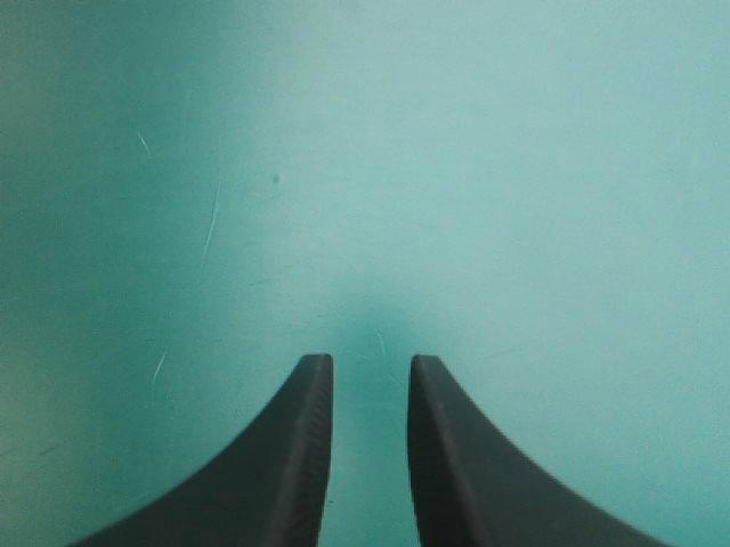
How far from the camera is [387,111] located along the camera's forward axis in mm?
294

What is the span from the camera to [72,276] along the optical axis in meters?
0.29

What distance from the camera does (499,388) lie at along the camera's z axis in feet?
0.93

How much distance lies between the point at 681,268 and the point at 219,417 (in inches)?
9.57

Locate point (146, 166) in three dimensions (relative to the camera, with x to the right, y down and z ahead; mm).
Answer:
(-112, -42, 293)

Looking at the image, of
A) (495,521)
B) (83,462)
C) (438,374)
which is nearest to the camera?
(495,521)

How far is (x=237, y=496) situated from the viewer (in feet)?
0.23

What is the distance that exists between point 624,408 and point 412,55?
0.21 meters

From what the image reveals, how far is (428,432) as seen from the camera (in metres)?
0.10

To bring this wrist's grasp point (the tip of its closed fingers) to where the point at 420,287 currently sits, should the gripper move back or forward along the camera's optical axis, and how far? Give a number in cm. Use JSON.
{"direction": "forward", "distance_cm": 16.5}

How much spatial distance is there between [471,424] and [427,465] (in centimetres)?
1.3

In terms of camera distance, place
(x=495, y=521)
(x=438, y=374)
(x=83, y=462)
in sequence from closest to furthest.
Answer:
(x=495, y=521) → (x=438, y=374) → (x=83, y=462)

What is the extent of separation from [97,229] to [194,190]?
53 millimetres

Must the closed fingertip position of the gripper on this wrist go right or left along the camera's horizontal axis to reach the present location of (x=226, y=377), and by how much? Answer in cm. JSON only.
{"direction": "left", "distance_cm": 7.0}

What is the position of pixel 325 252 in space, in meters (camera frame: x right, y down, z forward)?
(-0.019, 0.003, 0.289)

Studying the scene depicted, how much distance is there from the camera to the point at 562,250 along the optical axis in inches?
11.32

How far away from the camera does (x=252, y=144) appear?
0.29 metres

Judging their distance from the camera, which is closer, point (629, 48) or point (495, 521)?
point (495, 521)

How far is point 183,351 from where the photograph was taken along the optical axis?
0.28m

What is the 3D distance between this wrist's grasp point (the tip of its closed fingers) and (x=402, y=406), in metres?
0.17

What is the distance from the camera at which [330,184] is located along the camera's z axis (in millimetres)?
292

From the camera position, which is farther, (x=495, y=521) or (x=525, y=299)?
(x=525, y=299)

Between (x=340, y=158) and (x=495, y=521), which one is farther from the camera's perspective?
(x=340, y=158)

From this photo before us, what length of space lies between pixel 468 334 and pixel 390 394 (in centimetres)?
4.9

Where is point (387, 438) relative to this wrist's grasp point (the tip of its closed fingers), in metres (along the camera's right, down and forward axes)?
(0.010, 0.063, 0.159)

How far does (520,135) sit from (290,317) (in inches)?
5.95

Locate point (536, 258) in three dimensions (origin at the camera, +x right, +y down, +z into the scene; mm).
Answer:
(88, 6, 287)
